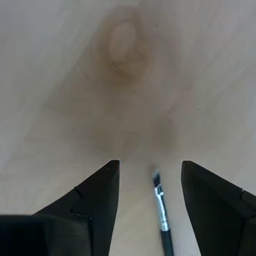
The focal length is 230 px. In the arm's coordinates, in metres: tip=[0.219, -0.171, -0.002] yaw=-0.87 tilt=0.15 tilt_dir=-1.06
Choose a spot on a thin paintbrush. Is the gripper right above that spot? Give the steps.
Thin paintbrush: pixel (161, 209)
Going straight down, the gripper lands at: (146, 162)
Error right in the picture ≈ 0.009 m
Error up in the picture ≈ -0.030 m
Picture right, in the arm's axes = (cos(yaw), sin(yaw)) = (cos(-0.87), sin(-0.87)) = (0.645, -0.764)
Picture up, in the arm's axes = (-sin(yaw), cos(yaw)) = (0.764, 0.645)
Move = error right × picture right + error up × picture up = 0.009 × (0.645, -0.764) + (-0.030) × (0.764, 0.645) = (-0.017, -0.026) m
Goal = tip + move = (0.219, -0.171) + (-0.017, -0.026) = (0.202, -0.197) m
Distance to move = √((-0.017)² + (-0.026)²) = 0.031 m
Lined up (within 0.02 m)? 0.031 ≥ 0.02, so no
